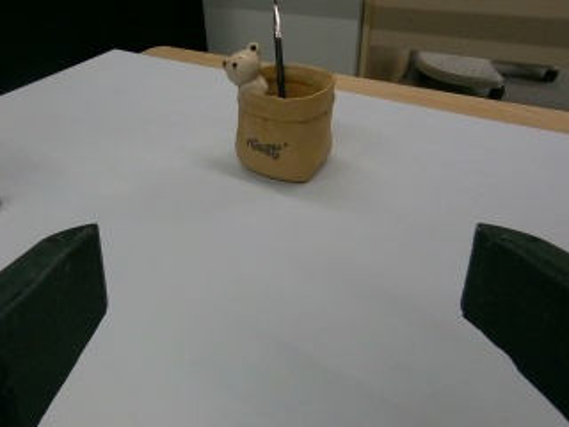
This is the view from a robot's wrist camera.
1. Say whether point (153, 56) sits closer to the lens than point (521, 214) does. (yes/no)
No
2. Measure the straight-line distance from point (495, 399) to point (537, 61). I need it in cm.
Approximately 142.3 centimeters
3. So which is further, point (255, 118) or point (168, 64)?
Point (168, 64)
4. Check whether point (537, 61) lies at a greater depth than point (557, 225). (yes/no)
Yes
